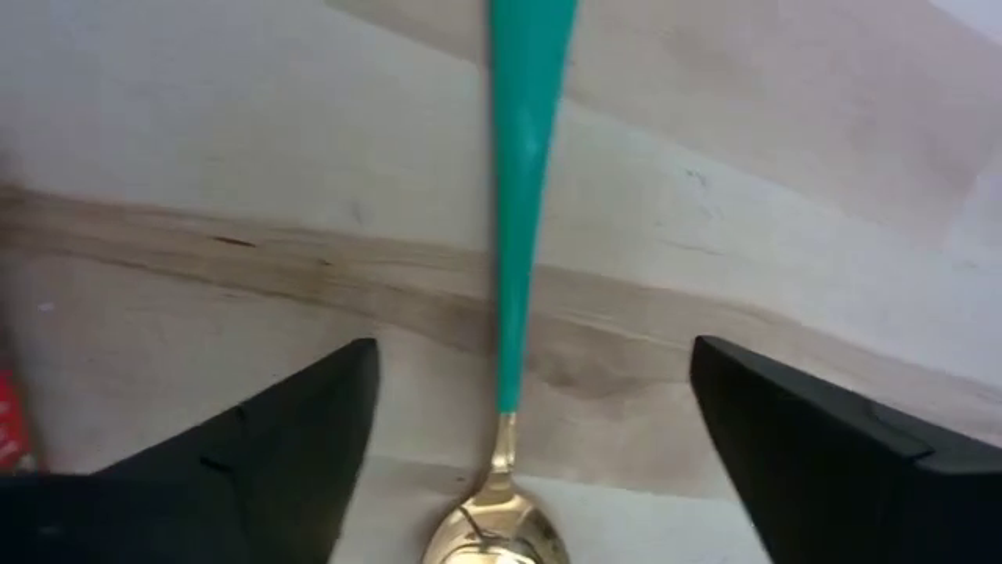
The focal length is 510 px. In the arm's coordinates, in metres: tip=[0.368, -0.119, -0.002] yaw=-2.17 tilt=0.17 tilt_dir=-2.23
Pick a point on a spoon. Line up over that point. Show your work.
Spoon: at (514, 235)
Spot straight below the gripper: (542, 351)
Error right in the picture ≈ -0.007 m
Error up in the picture ≈ 0.027 m
Picture right, in the arm's axes = (cos(yaw), sin(yaw)) = (cos(-2.17), sin(-2.17)) = (-0.564, -0.826)
Picture up, in the arm's axes = (-sin(yaw), cos(yaw)) = (0.826, -0.564)
Move = error right * picture right + error up * picture up = -0.007 * (-0.564, -0.826) + 0.027 * (0.826, -0.564) = (0.026, -0.009) m
Target = tip + move = (0.368, -0.119) + (0.026, -0.009) = (0.394, -0.128) m
Length of the move = sqrt(0.026^2 + (-0.009)^2) = 0.028 m
Lined up before the move (within 0.02 m)? 0.028 >= 0.02, so no
